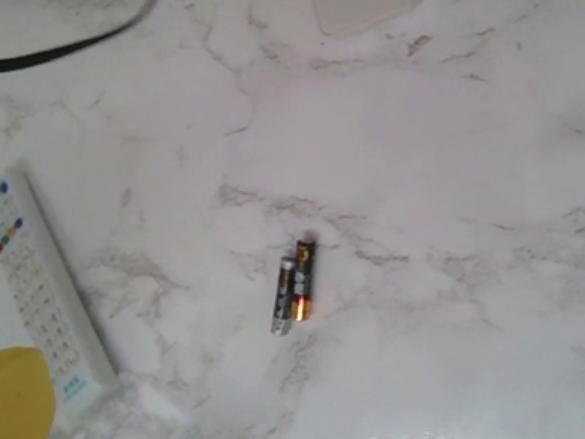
Q: Which has more distance from the camera: the slim remote or the batteries?
A: slim remote
